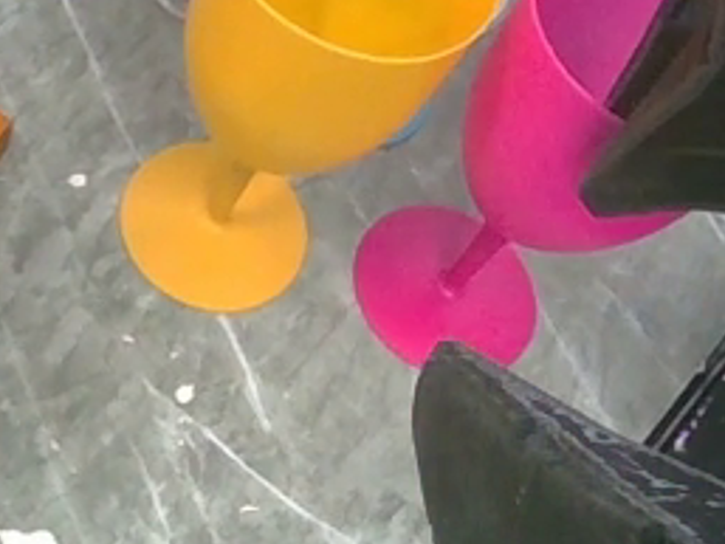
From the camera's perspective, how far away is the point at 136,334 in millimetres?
441

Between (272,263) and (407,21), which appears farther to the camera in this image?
(272,263)

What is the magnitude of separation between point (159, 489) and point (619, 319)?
0.204 metres

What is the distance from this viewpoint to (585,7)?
0.387 metres

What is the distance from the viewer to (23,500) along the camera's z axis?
0.400 m

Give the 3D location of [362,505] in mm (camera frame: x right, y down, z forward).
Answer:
(-2, 82, 442)

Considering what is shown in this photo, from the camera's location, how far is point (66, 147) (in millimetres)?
466

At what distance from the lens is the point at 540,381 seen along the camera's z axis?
1.613 feet

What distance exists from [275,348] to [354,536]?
0.241 feet

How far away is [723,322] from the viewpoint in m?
0.534

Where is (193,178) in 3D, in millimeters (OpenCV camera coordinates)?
(-67, -36, 475)

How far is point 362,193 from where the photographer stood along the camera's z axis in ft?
1.650

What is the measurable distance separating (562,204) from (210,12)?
0.374ft

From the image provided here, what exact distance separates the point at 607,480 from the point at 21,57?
0.417 meters

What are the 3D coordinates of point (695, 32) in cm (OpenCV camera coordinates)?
(7.7, -5.8, 30.9)

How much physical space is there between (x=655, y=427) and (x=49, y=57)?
0.916ft

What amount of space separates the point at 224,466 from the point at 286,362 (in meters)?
0.048

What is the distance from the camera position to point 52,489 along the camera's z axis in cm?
40.5

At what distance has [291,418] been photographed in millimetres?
448
